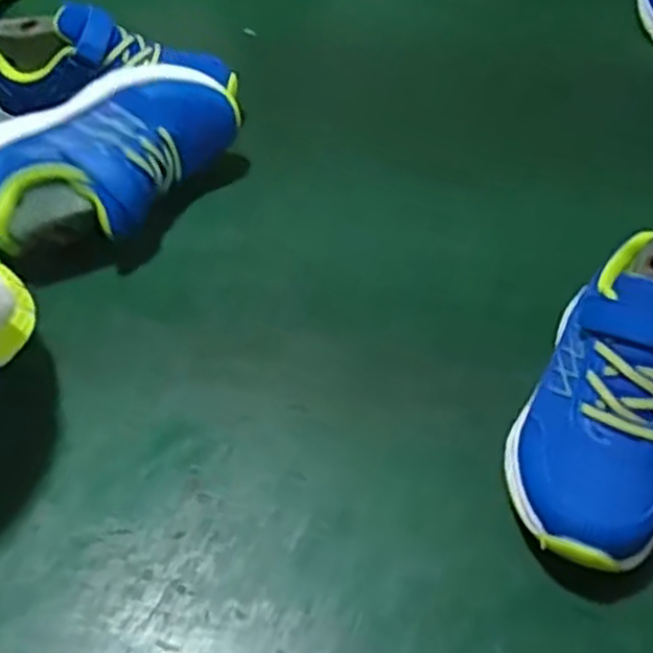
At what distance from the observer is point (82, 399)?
0.442 meters

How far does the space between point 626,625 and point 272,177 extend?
0.352 m

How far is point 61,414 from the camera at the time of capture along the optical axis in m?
0.436

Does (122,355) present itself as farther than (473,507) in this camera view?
Yes

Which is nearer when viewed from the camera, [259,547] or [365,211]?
[259,547]

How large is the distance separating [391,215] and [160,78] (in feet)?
0.570

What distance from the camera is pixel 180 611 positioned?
1.221 feet

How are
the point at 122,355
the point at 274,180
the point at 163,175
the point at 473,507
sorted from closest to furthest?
the point at 473,507 < the point at 122,355 < the point at 163,175 < the point at 274,180

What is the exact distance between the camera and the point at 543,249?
0.529 meters

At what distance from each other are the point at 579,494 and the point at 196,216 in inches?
11.46

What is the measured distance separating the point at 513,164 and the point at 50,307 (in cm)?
34.3

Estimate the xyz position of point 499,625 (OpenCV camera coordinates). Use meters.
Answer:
(0.076, 0.131, 0.370)

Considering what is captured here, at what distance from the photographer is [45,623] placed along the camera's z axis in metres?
0.364

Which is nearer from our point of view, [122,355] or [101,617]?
[101,617]

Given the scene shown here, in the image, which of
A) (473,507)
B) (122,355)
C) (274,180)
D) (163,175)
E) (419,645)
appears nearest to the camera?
(419,645)

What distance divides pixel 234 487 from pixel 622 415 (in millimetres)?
187

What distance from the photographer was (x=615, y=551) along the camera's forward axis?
36.8 centimetres

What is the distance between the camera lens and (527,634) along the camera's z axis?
368 mm

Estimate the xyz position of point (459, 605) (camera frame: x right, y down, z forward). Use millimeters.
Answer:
(59, 125, 376)

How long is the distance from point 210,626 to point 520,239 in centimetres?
30.9

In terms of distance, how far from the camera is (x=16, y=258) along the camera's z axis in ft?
1.583

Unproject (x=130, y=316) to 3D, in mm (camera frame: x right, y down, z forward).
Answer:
(-115, -6, 479)

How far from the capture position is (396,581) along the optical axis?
384mm
